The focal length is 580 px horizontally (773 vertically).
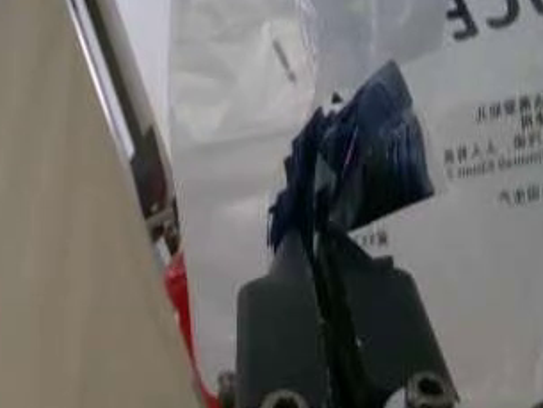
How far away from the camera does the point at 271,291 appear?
118mm

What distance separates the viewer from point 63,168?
2.125 meters

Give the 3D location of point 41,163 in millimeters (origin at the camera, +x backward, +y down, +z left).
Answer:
(-2107, -112, 842)

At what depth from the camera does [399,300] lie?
0.375 feet

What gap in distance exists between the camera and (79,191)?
213.5cm

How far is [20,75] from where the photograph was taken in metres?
2.107

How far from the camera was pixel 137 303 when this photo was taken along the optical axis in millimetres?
2154

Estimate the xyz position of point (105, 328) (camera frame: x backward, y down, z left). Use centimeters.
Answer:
(-211.7, 34.6, 61.5)

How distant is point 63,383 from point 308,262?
213.9 cm

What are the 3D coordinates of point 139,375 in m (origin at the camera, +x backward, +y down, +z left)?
(-2.137, 0.479, 0.495)

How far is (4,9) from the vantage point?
6.904ft

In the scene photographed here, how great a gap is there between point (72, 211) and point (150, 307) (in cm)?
39.2

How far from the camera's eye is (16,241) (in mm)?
2063

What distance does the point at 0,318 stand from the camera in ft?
6.654
